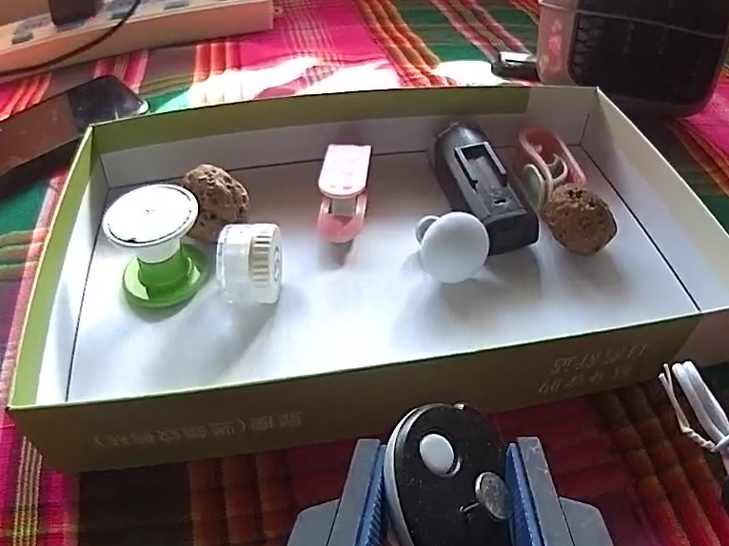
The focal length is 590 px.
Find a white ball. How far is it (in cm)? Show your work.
Position in the image: (458, 246)
Opposite edges: (453, 212), (453, 283)
Apparent span = 283 - 212 = 71 px
Real span ≈ 2.5 cm
Distance = focal length · real span / apparent span = 590 · 2.5 / 71 = 20.8 cm
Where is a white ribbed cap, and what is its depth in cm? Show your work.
Position in the image: (251, 261)
Opposite edges: (248, 224), (248, 306)
Apparent span = 306 - 224 = 82 px
Real span ≈ 2.7 cm
Distance = focal length · real span / apparent span = 590 · 2.7 / 82 = 19.4 cm
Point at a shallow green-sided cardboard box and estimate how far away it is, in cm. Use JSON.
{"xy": [351, 422], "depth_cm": 16.0}
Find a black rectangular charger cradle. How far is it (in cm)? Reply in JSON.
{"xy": [482, 185], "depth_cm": 22.7}
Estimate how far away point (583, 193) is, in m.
0.224
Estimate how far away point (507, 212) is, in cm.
21.9
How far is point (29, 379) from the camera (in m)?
0.134
